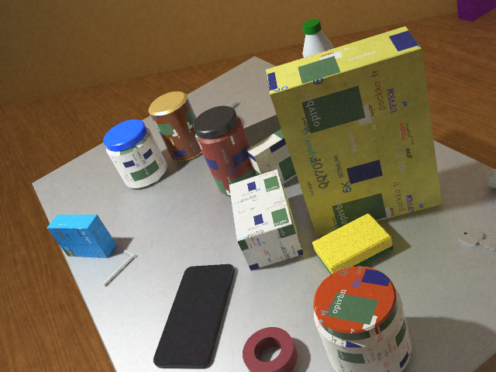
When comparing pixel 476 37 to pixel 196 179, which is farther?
pixel 476 37

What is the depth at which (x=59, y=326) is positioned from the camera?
196.9 centimetres

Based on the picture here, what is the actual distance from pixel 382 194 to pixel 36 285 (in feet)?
6.013

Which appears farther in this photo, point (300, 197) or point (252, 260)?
point (300, 197)

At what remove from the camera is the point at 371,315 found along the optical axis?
1.715 ft

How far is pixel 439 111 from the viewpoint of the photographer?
224.1cm

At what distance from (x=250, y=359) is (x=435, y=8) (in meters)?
2.672

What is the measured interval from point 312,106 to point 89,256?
46.0 cm

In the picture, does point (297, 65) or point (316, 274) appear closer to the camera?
point (297, 65)

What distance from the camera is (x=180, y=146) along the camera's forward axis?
98.9cm

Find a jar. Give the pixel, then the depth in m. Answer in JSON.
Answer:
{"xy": [224, 146], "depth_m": 0.820}

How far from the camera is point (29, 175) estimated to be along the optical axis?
2.922 metres

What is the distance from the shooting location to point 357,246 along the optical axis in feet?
2.262

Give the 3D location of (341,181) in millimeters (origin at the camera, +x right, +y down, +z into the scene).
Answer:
(119, -5, 702)

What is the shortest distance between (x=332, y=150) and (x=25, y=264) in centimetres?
198.5

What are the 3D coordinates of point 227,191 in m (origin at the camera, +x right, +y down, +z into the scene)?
(-0.033, 0.009, 0.879)

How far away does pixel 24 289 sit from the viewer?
2194 mm

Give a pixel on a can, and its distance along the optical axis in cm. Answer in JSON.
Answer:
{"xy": [176, 125], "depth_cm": 96.2}

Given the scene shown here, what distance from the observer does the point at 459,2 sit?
270.8 cm
